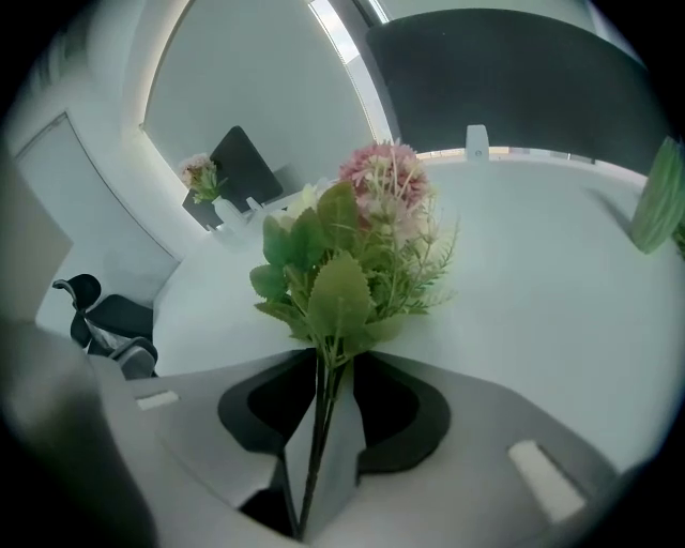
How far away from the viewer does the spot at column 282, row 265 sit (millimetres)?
106 millimetres
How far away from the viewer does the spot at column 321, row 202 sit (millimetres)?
100 millimetres
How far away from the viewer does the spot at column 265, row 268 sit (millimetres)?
110 millimetres
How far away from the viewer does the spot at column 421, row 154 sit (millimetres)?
244 millimetres
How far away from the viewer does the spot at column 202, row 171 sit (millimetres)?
341 millimetres
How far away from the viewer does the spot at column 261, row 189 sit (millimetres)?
447 millimetres
